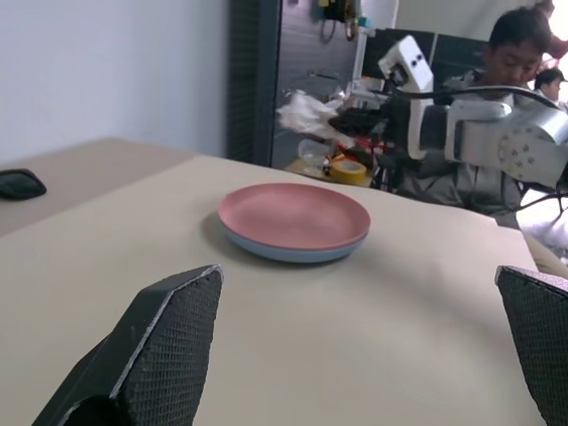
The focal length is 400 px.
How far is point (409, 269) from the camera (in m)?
0.476
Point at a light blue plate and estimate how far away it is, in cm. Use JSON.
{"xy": [267, 251], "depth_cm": 43.7}
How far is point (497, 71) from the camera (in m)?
1.132
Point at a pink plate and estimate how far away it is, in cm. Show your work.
Position in the image: (290, 216)
Endpoints: (218, 211), (370, 222)
Apparent size = √((370 − 218)² + (222 − 211)²) = 152 px
Real size ≈ 19.2 cm
Depth = focal length × real size / apparent size = 400 × 19.2 / 152 = 50.5 cm
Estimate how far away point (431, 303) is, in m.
0.416
